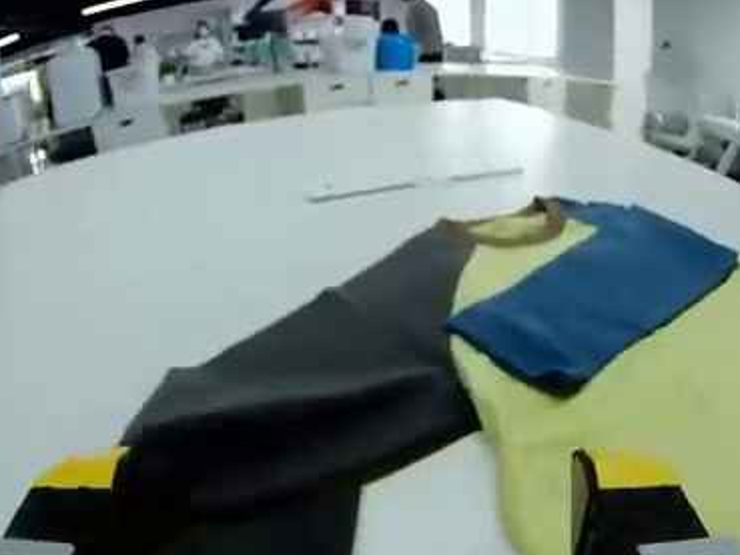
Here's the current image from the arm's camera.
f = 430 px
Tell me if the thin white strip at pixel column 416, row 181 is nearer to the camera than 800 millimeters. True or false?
true
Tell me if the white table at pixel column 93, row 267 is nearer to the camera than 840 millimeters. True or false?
true
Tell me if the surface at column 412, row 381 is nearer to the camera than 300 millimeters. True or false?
true
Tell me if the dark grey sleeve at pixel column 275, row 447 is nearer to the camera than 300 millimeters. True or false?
true
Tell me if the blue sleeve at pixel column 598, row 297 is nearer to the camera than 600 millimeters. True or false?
true
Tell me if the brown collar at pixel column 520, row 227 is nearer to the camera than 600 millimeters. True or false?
true
